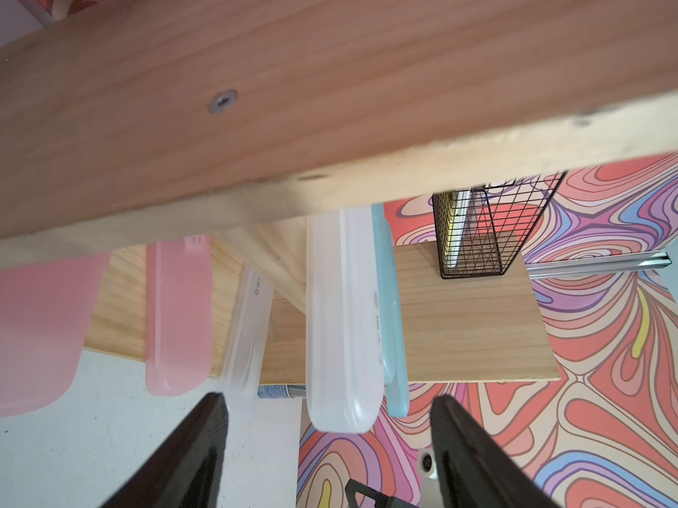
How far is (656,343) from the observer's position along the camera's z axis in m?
0.666

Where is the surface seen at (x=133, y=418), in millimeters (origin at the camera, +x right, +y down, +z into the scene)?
(-232, 173, 321)

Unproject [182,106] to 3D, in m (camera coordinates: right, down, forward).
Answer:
(-0.053, -0.047, 0.095)

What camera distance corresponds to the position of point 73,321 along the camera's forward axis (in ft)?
0.669

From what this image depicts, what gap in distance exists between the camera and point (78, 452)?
10.52 inches

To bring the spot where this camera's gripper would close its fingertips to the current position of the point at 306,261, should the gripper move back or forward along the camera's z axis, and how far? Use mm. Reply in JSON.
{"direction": "forward", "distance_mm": 24}

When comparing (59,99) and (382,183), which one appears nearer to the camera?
(382,183)

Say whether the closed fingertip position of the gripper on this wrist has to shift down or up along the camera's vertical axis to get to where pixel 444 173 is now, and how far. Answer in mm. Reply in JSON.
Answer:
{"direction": "up", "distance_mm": 66}

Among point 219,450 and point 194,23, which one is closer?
point 219,450

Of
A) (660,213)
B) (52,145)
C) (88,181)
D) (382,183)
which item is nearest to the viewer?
(382,183)

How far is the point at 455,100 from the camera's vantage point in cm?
6.1

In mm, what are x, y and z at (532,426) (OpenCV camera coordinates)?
(443, 369, 659)

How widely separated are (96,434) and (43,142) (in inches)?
11.68

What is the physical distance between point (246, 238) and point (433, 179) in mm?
58

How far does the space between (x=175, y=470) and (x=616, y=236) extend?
940 mm

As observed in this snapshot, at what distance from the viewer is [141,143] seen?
9.1 cm

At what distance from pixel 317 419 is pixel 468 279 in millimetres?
368

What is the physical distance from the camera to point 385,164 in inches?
2.41

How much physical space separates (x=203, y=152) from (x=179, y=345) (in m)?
0.273

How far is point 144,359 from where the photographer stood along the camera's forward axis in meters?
0.272

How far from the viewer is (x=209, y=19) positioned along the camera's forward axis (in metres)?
0.124

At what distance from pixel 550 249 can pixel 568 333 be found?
0.201m

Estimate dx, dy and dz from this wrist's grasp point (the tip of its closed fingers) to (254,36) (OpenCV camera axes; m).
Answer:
(-0.031, -0.125, 0.008)

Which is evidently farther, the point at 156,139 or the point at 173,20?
the point at 173,20

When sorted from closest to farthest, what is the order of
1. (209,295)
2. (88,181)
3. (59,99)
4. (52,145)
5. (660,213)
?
(88,181), (52,145), (59,99), (209,295), (660,213)

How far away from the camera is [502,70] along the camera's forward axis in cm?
6.1

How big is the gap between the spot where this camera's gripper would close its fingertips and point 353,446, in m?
0.766
